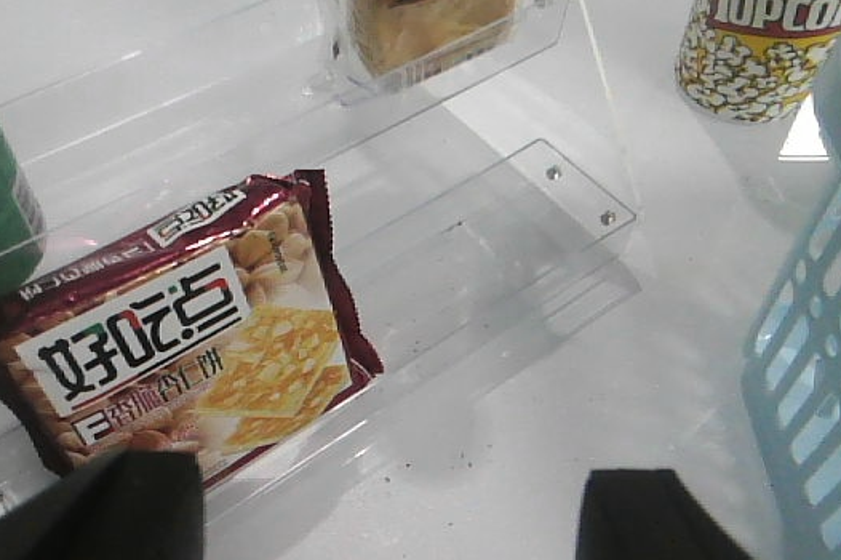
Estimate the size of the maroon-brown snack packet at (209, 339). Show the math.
Physical size ≈ 13.6 cm
Edge pixels: (27, 429), (340, 275)
Size in pixels = √((340 - 27)² + (429 - 275)²) = 349 px
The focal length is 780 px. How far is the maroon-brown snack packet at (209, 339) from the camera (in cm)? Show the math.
Distance = focal length · physical size / size in pixels = 780 · 13.6 / 349 = 30.4 cm
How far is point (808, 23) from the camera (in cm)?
45.6
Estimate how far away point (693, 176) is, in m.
0.50
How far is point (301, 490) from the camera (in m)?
0.37
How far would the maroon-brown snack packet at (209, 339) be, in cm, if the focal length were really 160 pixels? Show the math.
Distance = focal length · physical size / size in pixels = 160 · 13.6 / 349 = 6.2 cm
